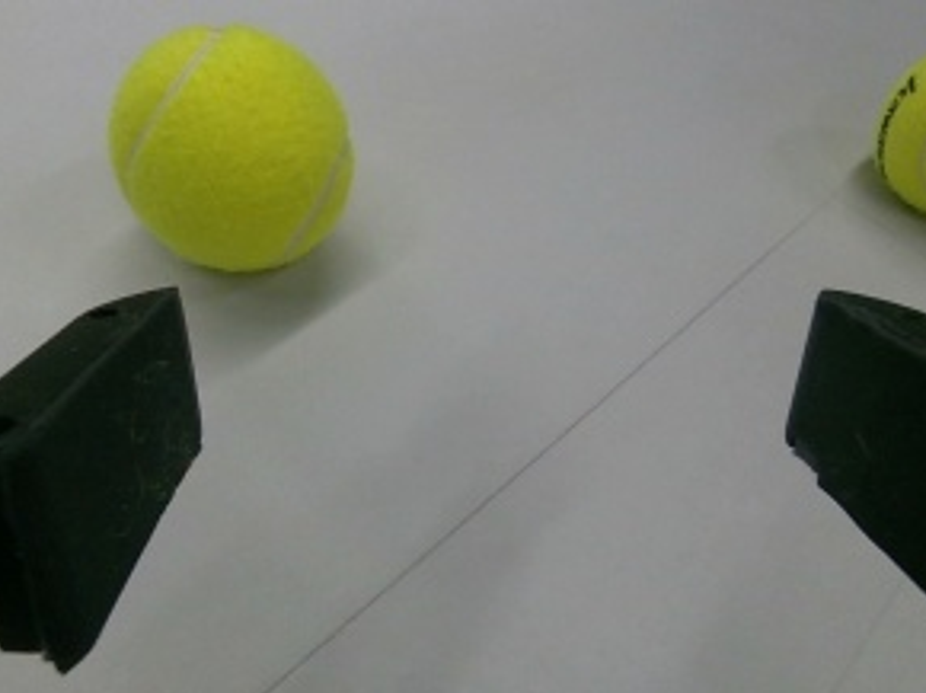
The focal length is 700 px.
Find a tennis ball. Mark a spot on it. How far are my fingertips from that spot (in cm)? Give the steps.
Where the fingertips would meet: pixel (480, 353), depth ≈ 10.8 cm
Tennis ball: pixel (228, 129), depth ≈ 16.9 cm
Forward = object depth − fingertip depth = 16.9 − 10.8 = 6.1 cm
Right of the fingertips ≈ -5.9 cm
Down from the fingertips ≈ -5.8 cm
Distance = √(forward² + right² + down²) = √(6.1² + (-5.9)² + (-5.8)²) = 10.3 cm
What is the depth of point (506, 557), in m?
0.175
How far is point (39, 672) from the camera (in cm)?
14.8
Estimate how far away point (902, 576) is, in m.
0.189
